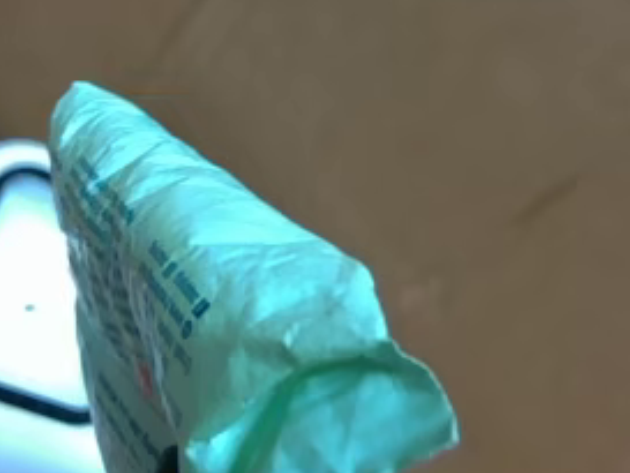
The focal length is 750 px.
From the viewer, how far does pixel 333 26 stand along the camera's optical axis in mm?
270

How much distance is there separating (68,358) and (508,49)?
18.3 cm

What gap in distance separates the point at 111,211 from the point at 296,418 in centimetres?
5.2

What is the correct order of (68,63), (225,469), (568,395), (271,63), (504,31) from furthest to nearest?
(68,63) → (568,395) → (271,63) → (504,31) → (225,469)

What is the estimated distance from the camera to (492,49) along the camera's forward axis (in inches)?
9.81

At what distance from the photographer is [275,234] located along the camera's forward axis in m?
0.095

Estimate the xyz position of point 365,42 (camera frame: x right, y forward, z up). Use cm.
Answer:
(1.8, 26.8, 7.0)

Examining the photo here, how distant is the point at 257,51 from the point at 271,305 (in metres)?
0.223

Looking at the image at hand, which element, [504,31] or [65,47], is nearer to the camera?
[504,31]

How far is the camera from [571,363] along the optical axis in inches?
11.98

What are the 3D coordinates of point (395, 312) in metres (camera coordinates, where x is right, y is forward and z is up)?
(0.035, 0.329, -0.033)

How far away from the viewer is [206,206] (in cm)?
10.2

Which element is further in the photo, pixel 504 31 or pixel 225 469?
pixel 504 31

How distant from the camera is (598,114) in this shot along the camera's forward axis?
0.246 m

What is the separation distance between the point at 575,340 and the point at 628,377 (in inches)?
0.95

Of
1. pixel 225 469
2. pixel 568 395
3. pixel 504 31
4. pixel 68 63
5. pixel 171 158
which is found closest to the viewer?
pixel 225 469

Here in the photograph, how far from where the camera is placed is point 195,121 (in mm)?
321

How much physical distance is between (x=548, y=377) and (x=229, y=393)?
0.262m

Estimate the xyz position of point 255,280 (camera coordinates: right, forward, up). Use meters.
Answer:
(-0.007, 0.085, -0.005)

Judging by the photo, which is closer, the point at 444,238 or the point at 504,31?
the point at 504,31

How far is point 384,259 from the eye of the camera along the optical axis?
317 mm

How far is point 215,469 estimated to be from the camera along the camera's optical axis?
73 millimetres

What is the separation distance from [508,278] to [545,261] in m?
0.017
